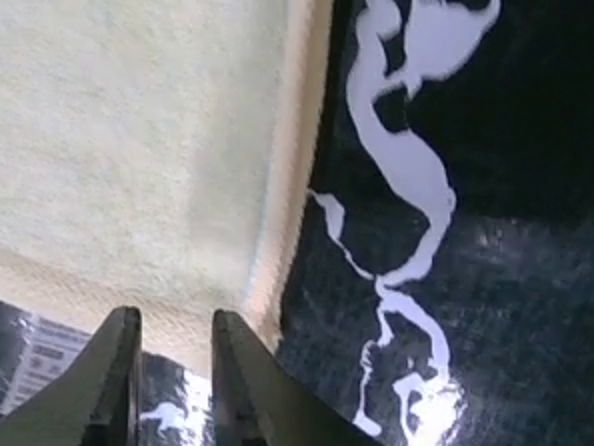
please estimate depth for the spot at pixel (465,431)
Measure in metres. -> Close to 0.186 metres.
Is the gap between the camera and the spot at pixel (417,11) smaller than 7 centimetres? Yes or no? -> no
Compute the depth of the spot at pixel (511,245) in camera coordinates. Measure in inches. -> Looks like 6.3 inches.
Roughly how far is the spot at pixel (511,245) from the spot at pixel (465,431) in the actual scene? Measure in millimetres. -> Straight line: 51 millimetres.
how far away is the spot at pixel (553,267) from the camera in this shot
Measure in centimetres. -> 16.0 centimetres.
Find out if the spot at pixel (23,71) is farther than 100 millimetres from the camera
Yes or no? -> yes
